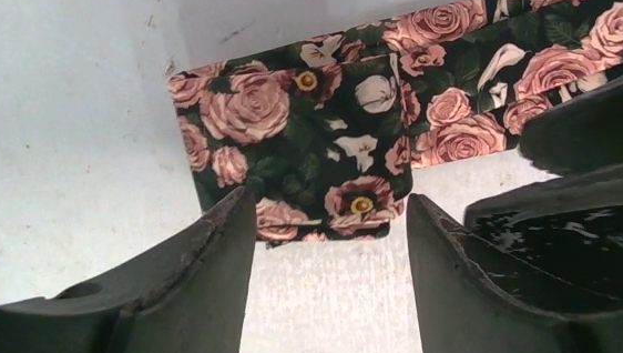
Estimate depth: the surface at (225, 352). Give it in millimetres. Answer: ~116 millimetres
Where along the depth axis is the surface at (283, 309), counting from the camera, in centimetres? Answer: ~23.2 centimetres
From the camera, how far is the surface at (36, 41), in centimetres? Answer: ~20.8 centimetres
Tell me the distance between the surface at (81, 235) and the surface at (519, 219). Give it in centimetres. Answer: ~19.9 centimetres
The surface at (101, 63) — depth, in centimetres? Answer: ~20.9 centimetres
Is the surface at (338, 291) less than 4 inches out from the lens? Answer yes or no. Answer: No
